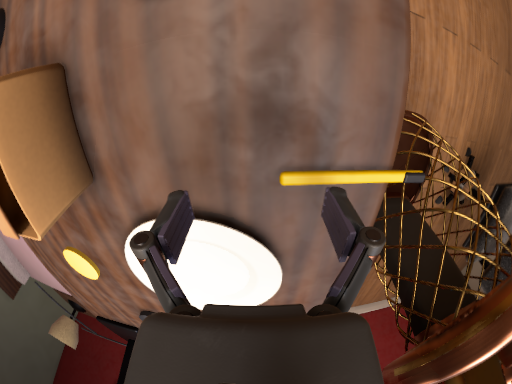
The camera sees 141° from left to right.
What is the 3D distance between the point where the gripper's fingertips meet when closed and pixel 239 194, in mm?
47

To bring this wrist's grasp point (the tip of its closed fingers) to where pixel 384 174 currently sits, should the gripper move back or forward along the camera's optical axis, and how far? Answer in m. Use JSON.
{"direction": "forward", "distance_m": 0.023}

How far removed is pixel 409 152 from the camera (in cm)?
48.4

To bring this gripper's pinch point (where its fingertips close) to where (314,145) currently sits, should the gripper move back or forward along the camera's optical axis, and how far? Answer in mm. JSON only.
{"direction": "forward", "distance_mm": 18}

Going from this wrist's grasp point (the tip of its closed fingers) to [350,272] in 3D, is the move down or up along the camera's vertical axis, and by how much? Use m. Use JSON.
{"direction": "down", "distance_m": 0.024}

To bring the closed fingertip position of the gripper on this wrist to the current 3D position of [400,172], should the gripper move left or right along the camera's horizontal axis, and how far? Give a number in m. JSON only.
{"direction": "right", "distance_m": 0.133}

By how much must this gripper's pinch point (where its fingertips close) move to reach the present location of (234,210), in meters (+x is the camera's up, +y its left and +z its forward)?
(-0.008, 0.020, 0.054)

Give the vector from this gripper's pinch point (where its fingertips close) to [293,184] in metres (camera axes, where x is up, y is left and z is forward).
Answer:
(0.015, -0.030, 0.029)

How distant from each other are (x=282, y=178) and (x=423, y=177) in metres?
0.143

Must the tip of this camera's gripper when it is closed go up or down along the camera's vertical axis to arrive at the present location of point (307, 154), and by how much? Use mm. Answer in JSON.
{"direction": "up", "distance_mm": 38}

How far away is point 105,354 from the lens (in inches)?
54.68

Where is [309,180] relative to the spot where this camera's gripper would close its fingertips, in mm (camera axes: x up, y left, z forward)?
(18, -42, 27)

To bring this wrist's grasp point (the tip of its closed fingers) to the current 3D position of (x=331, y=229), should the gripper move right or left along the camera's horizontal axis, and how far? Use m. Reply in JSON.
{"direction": "right", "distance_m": 0.045}

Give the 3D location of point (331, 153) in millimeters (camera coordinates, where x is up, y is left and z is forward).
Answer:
(31, -61, 158)

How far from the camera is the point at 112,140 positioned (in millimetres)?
149

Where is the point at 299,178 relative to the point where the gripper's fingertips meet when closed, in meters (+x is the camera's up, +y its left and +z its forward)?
(0.020, -0.034, 0.026)

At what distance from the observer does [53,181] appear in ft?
0.367

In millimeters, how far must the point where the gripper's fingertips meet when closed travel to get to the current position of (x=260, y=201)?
48
